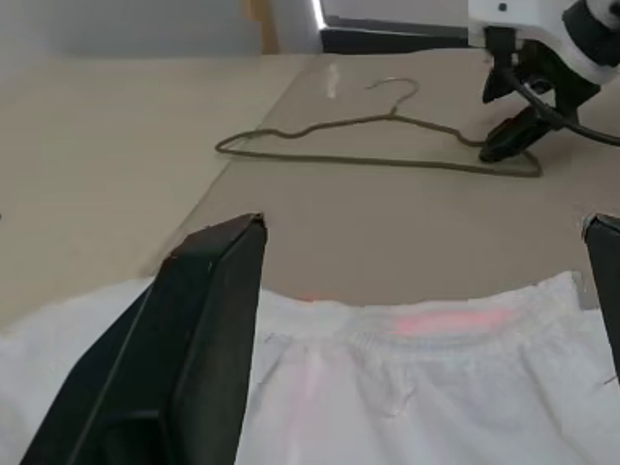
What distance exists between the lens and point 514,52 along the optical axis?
1.445 feet

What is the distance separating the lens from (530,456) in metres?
0.278

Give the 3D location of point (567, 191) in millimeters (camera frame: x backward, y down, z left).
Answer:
(-453, -30, -188)

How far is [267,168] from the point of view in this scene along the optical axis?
0.571m

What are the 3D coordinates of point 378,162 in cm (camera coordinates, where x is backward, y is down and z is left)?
(-54.6, -6.0, -5.9)

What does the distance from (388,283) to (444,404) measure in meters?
0.116

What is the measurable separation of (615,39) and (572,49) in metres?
0.029

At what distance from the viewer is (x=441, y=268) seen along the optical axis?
0.413 metres

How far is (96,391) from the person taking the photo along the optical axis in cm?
6.6

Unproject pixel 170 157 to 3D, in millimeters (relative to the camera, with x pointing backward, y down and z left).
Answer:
(-624, -72, 134)

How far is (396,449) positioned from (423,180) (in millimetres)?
261

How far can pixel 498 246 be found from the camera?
16.51 inches

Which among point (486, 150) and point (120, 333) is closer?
point (120, 333)

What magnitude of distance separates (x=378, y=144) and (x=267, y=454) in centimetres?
33.5

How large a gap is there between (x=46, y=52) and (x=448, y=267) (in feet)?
2.375

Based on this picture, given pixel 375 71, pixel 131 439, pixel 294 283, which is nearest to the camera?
pixel 131 439

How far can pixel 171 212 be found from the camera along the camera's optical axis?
537 mm

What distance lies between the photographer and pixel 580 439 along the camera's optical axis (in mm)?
279

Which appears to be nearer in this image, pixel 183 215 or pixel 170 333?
pixel 170 333

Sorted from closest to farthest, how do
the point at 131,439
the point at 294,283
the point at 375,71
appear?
1. the point at 131,439
2. the point at 294,283
3. the point at 375,71

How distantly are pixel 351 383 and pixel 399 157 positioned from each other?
10.42 inches

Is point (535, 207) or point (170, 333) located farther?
point (535, 207)

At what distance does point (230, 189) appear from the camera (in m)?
0.552
